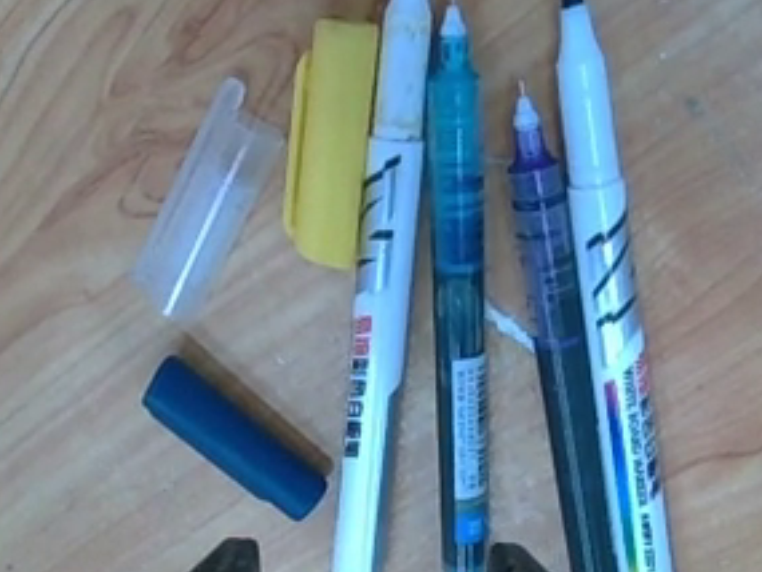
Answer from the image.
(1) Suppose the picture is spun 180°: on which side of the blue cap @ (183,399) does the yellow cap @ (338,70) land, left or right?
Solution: Left
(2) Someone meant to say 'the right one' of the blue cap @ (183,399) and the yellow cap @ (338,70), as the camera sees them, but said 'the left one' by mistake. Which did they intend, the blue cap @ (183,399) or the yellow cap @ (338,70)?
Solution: The yellow cap
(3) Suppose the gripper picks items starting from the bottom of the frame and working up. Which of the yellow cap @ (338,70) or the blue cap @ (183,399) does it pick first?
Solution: The blue cap
